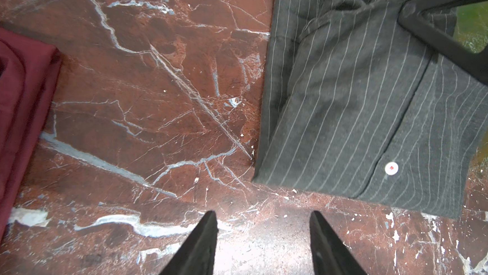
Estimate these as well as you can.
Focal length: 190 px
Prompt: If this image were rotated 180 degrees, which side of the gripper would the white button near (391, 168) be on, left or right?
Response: left

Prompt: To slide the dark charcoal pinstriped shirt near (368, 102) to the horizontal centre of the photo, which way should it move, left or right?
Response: left

